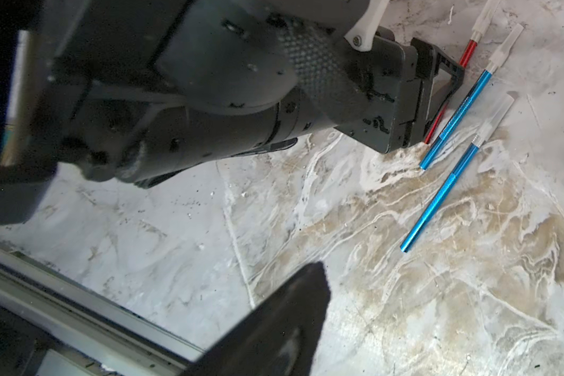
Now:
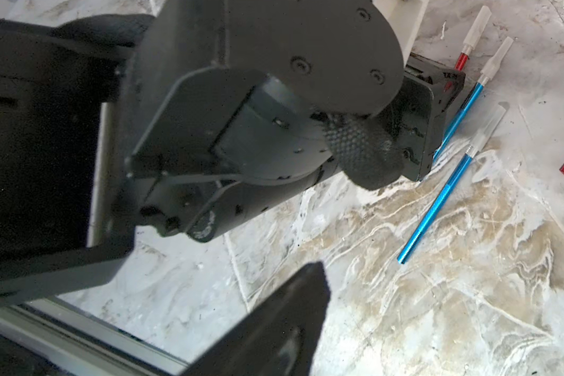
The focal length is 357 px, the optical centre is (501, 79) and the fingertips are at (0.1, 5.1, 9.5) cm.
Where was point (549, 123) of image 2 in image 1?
[559, 114]
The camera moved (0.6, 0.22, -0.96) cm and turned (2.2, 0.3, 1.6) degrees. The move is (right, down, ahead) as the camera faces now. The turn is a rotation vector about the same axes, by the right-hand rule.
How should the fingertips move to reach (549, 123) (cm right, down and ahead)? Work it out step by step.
Match in image 1: (559, 114)
Lens distortion: small
Corrected for the turn = (559, 114) rotated by (-2.2, -0.3, -1.6) degrees = (558, 126)
Parallax in x = 558 - 549 = 9 px, too small to triangulate
Depth by eye: about 30.4 cm
Right of the camera: about 4.1 cm
Down from the camera: about 3.5 cm
Offset = (right, down, depth) - fingertips = (4.1, 3.5, 30.4) - (0.1, 5.1, 9.5) = (4.0, -1.6, 20.9) cm
Would the fingertips close on that exact spot? no
